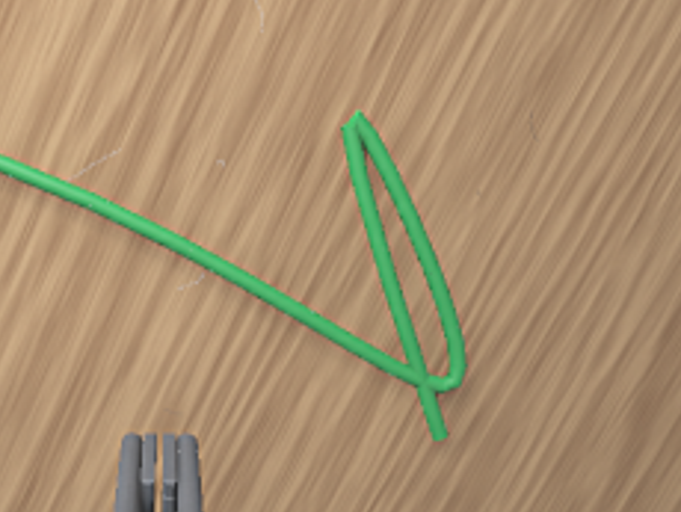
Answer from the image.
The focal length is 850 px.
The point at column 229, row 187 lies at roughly 32.2 centimetres from the camera.
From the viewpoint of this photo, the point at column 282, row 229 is 32.9 centimetres away.
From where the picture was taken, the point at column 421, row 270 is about 34.3 centimetres away.
